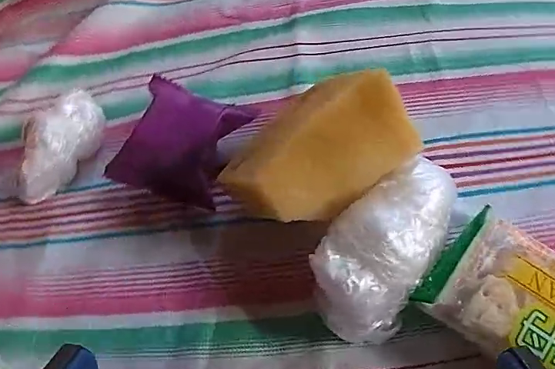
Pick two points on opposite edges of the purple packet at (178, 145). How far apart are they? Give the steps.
Physical size: about 4.6 cm
Opposite edges: (157, 194), (201, 96)
Apparent size = sqrt((201 - 157)^2 + (194 - 96)^2) = 107 px
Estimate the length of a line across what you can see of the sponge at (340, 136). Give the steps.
Physical size: about 6.6 cm
Opposite edges: (245, 207), (398, 93)
Apparent size = sqrt((398 - 245)^2 + (207 - 93)^2) = 191 px
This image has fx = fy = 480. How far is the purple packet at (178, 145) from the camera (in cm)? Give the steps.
Distance from the camera = focal length * physical size / apparent size = 480 * 4.6 / 107 = 20.6 cm
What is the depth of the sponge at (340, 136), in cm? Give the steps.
Distance from the camera = focal length * physical size / apparent size = 480 * 6.6 / 191 = 16.6 cm
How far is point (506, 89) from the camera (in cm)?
21.8
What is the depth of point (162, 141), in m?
0.192
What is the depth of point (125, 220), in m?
0.211
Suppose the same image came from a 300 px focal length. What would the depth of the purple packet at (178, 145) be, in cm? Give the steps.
Distance from the camera = focal length * physical size / apparent size = 300 * 4.6 / 107 = 12.9 cm
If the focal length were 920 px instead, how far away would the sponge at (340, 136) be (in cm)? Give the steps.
Distance from the camera = focal length * physical size / apparent size = 920 * 6.6 / 191 = 31.8 cm
